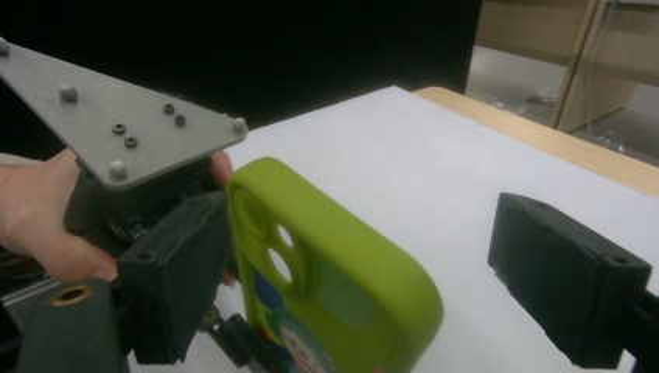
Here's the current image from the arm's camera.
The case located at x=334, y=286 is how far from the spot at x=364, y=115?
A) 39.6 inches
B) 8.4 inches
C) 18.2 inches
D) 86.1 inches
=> C
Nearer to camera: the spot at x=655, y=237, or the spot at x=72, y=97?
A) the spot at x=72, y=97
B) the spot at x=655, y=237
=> A
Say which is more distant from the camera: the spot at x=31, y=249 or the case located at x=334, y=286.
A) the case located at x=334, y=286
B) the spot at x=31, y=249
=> B
